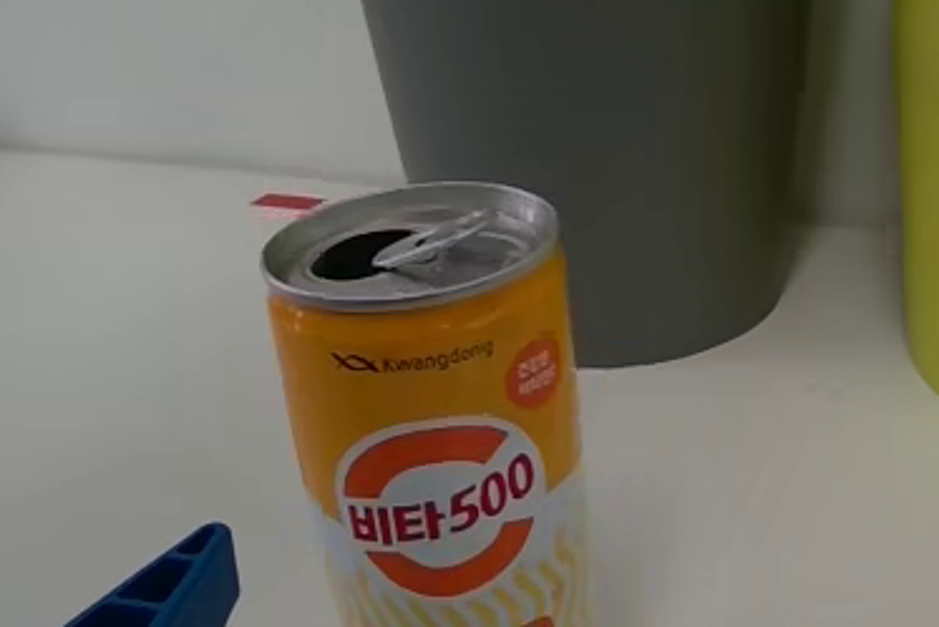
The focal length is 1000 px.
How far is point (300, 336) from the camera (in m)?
0.156
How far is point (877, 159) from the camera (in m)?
0.484
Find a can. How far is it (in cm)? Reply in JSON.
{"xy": [429, 381], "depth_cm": 15.4}
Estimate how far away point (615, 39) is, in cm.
32.6
